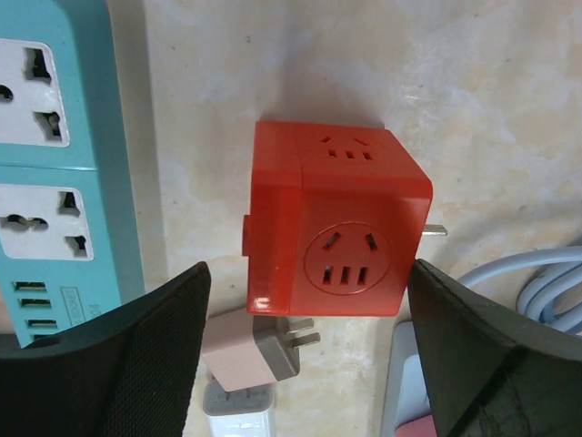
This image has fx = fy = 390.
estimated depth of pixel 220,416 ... 23.2 cm
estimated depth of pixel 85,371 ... 6.4 cm
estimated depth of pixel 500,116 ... 17.2 cm
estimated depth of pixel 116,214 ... 16.6 cm
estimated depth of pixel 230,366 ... 21.1 cm
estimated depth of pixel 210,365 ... 21.2 cm
